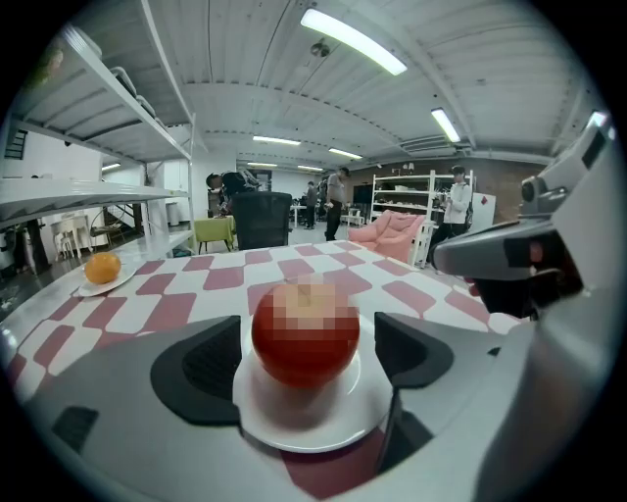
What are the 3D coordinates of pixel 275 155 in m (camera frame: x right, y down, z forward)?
(-1.379, -3.417, 4.866)

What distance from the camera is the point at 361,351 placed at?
0.122 metres

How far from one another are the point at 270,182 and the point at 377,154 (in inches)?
161.13

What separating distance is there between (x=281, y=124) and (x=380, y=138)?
8.985 feet

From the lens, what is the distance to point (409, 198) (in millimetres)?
4048

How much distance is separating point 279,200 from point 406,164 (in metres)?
4.667

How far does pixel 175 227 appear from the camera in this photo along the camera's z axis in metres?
3.356

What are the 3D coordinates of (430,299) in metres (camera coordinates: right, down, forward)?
(0.193, 0.085, 0.198)

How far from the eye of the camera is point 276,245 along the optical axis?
4.497 ft

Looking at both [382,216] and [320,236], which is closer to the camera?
[382,216]

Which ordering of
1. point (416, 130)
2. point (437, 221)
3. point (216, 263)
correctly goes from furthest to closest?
1. point (437, 221)
2. point (416, 130)
3. point (216, 263)

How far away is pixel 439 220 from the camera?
3.250 m

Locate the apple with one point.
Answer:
(306, 332)

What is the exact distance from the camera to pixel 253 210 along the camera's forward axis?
3.678ft

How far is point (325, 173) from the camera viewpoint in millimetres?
5432

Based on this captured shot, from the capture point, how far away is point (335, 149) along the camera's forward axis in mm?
3911

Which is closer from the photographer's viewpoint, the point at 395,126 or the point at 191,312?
the point at 191,312

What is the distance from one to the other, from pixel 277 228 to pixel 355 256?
40.81 inches
